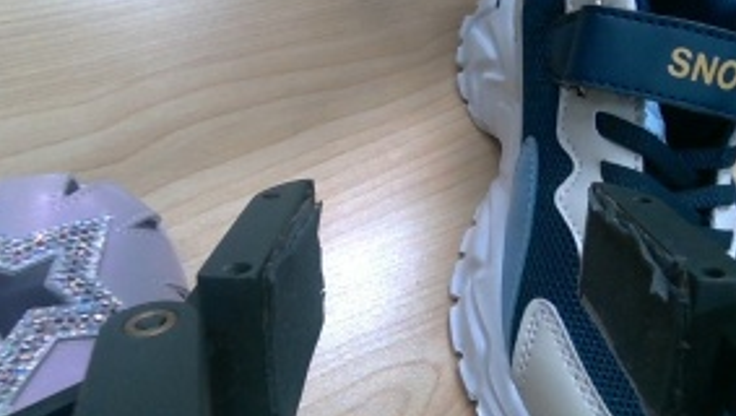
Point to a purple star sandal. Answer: x=6, y=287
